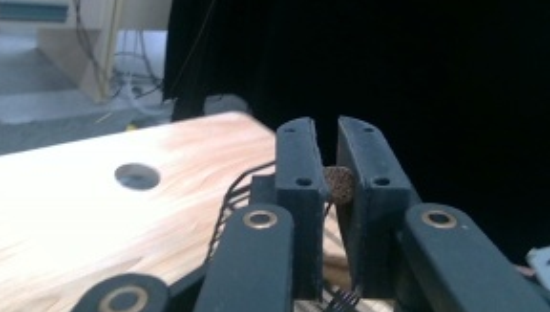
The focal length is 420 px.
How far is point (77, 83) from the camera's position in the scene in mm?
1805

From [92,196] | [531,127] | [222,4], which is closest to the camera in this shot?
[92,196]

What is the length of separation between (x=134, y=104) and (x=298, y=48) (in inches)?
31.80

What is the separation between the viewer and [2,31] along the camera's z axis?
2.04 meters

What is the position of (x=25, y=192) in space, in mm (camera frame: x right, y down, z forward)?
(-238, 34, 401)

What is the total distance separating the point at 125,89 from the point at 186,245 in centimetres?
169.7

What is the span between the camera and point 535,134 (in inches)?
40.34

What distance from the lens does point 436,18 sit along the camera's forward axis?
3.725 ft

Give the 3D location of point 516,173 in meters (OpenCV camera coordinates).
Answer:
(0.635, 0.045, 1.076)

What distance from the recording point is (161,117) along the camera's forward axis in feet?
5.99

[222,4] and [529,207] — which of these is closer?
[529,207]

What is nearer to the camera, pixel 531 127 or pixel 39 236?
pixel 39 236

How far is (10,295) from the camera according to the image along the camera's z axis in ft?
1.04

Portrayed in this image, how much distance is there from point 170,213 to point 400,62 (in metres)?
1.00

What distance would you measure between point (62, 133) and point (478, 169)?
1.40 meters

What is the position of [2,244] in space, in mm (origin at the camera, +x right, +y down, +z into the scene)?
(-224, 72, 349)

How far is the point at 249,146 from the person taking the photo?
60.9 cm

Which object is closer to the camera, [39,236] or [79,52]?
[39,236]

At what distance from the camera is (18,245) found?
35.1cm

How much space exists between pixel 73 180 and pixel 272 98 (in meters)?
1.25

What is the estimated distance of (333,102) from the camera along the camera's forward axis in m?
1.45

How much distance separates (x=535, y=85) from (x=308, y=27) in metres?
0.75

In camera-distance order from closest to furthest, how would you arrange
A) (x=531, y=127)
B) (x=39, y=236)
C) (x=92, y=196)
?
1. (x=39, y=236)
2. (x=92, y=196)
3. (x=531, y=127)
